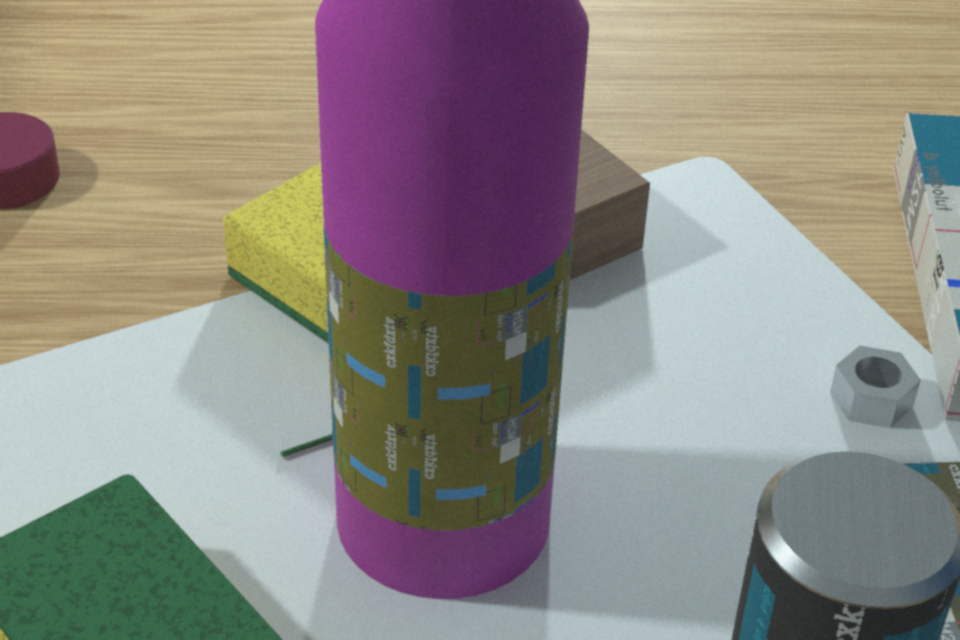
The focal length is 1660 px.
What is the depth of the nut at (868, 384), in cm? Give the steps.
Actual size ≈ 3.6 cm
Edge pixels: (833, 378), (916, 393)
Size in pixels = √((916 − 833)² + (393 − 378)²) = 84 px
Depth = focal length × actual size / size in pixels = 1660 × 3.6 / 84 = 71.1 cm
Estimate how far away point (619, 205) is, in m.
0.793
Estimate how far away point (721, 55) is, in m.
0.965
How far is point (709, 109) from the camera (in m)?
0.922
